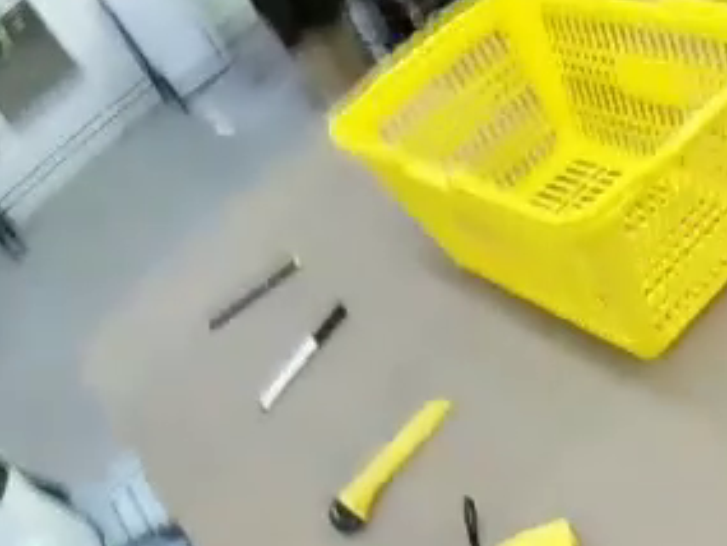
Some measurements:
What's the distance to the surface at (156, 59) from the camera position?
175.4 inches
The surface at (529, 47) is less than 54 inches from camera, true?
yes
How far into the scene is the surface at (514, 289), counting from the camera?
32.4 inches
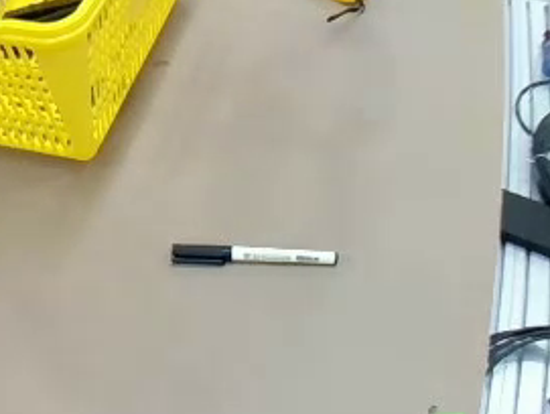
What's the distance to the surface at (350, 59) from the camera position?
30.0 inches
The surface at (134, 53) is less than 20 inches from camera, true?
no
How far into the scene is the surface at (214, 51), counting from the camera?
30.0 inches
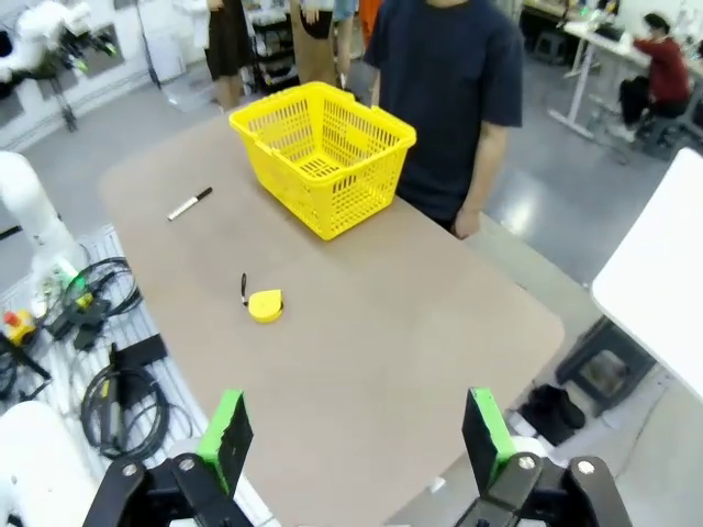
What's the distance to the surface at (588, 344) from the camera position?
53.5 inches
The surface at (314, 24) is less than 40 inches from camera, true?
no
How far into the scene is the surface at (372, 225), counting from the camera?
33.3 inches
